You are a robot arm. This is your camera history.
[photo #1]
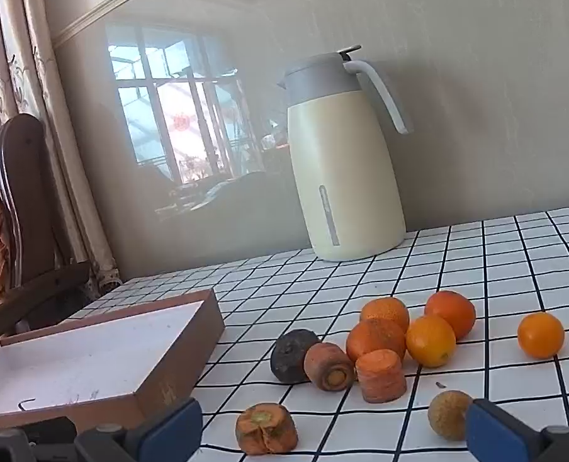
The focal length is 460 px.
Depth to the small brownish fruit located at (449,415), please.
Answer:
Roughly 213 millimeters.
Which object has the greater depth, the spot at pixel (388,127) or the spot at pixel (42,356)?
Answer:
The spot at pixel (388,127).
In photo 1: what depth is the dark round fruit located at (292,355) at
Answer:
Roughly 330 millimeters.
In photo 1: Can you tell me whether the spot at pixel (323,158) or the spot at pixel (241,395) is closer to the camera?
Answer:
The spot at pixel (241,395).
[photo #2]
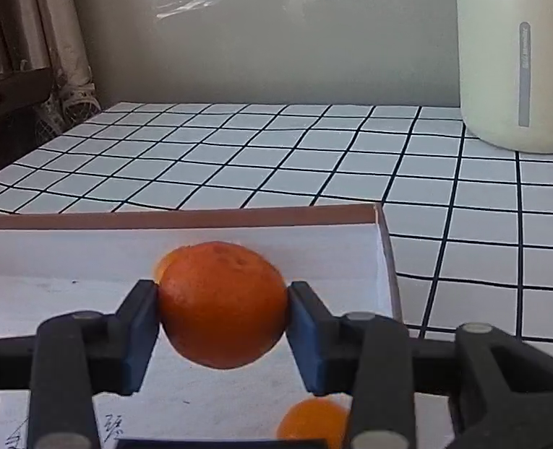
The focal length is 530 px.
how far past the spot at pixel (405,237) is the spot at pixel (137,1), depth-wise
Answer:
Roughly 291 millimeters.
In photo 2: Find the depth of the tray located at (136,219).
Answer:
Roughly 287 millimeters.
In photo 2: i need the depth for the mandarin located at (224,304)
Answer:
Roughly 128 millimeters.
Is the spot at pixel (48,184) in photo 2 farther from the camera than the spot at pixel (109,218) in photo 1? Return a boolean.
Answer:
False
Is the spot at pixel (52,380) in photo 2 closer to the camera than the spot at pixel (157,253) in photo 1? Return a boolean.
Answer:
True
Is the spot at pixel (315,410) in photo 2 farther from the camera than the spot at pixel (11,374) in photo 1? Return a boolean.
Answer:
False
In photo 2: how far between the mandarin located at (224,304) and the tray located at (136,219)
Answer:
Roughly 173 millimeters.
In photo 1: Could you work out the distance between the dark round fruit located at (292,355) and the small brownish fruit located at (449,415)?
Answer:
Roughly 140 millimeters.
